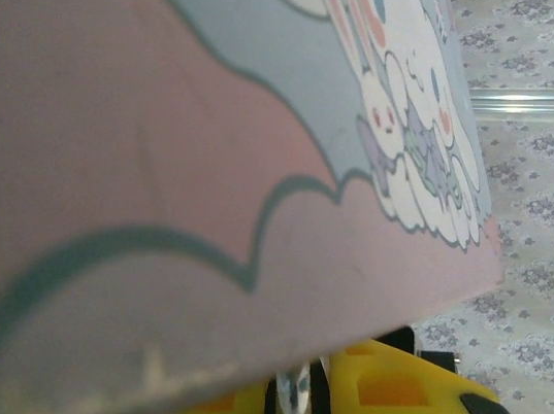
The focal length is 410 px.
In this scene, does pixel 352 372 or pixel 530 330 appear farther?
pixel 530 330

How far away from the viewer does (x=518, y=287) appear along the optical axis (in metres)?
0.612

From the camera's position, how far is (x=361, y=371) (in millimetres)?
71

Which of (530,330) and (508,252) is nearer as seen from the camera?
(530,330)

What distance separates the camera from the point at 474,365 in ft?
1.960

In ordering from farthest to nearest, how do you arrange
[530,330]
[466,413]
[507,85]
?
[507,85] > [530,330] > [466,413]

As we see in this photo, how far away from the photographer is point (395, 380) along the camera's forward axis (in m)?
0.068

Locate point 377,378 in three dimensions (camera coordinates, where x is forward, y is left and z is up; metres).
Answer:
(0.070, -0.017, -0.030)

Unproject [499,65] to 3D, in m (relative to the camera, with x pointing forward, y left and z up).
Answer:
(0.648, -0.369, 0.235)

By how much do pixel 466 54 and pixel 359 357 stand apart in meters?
0.700

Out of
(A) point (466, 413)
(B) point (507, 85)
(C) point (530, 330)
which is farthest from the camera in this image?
(B) point (507, 85)

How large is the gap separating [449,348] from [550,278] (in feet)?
0.615

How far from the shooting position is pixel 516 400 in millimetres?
562

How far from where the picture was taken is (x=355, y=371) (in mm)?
71

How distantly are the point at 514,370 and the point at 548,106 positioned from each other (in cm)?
43.9

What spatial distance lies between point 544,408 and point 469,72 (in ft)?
1.747

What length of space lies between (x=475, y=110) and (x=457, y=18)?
202 millimetres

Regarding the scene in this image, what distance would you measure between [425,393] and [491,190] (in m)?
0.711

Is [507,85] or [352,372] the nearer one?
[352,372]

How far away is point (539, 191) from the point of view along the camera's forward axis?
64.9 cm

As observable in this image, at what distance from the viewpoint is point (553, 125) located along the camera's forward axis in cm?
67.6

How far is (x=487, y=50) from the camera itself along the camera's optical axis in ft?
2.057

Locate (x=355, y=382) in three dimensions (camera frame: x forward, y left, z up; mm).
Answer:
(69, -13, -30)
